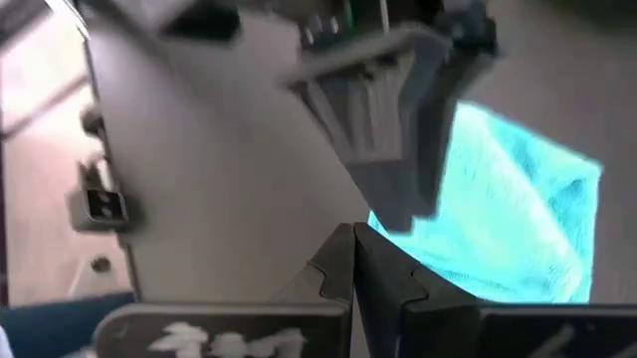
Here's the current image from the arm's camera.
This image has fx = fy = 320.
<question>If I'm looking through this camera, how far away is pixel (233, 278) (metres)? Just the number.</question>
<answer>0.316</answer>
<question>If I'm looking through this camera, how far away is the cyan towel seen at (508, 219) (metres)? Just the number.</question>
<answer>0.241</answer>
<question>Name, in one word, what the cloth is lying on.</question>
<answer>Table</answer>
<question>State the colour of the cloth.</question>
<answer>Bright cyan</answer>
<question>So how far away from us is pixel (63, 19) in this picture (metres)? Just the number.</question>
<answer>0.493</answer>
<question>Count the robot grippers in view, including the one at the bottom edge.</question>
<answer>Two grippers</answer>
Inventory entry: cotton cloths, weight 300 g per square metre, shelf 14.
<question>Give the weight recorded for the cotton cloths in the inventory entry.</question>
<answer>The recorded weight is 300 g per square metre.</answer>
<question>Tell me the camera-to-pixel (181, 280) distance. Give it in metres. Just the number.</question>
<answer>0.335</answer>
